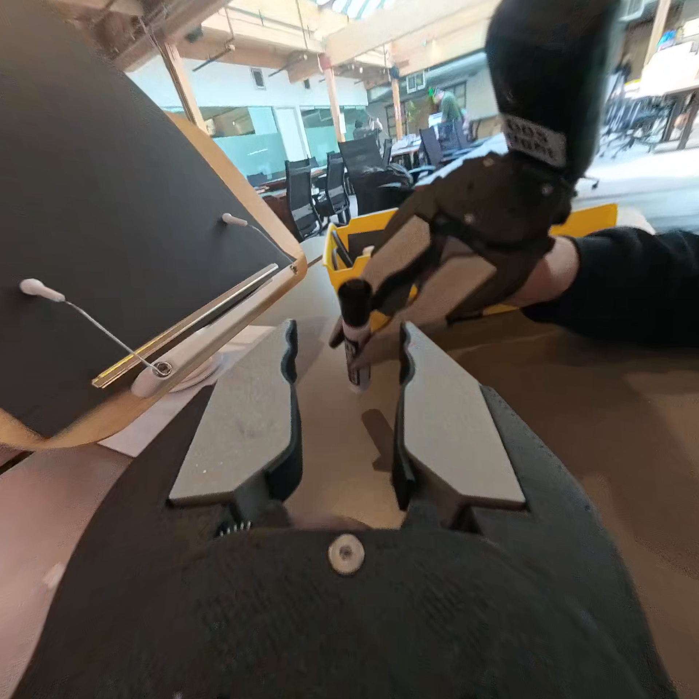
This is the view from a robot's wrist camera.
(1) Find the distance between point (x=175, y=139) and the camera. Give it in centimetres.
Solution: about 32.5 cm
(2) Find the distance between point (x=127, y=368) and the camera. Give it in centimetres.
Solution: about 20.1 cm
(3) Find the distance between point (x=648, y=20) and the camera. Give it in centimetres.
Solution: about 435.8 cm
(4) Find the distance between point (x=330, y=501) and the camera. Give it in centimetres.
Solution: about 19.8 cm
